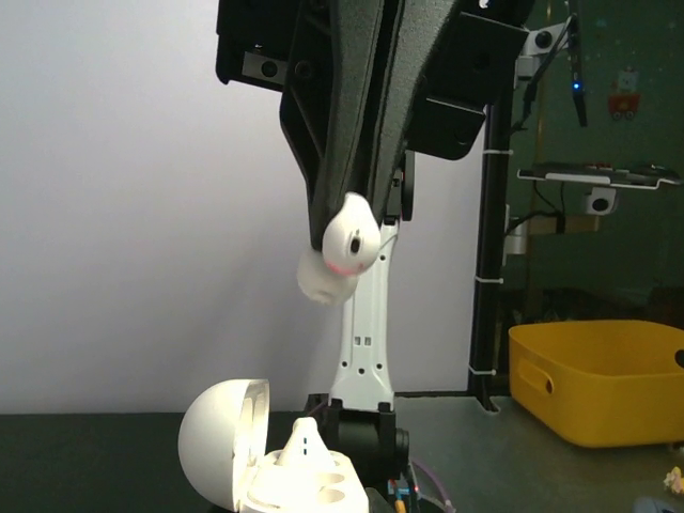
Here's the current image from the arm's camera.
Judge whether the point at <100, 92> lies more than 50 cm away from the camera.
=> yes
Judge whether the point at <220, 44> lies more than 40 cm away from the camera.
=> no
Judge whether the point at <235, 90> lies more than 100 cm away from the camera.
=> no
Judge whether the point at <100, 268> lies more than 100 cm away from the camera.
=> no
Judge whether the point at <591, 292> lies more than 470 cm away from the camera.
=> no
Judge whether the point at <615, 154> lies more than 600 cm away from the camera.
=> no
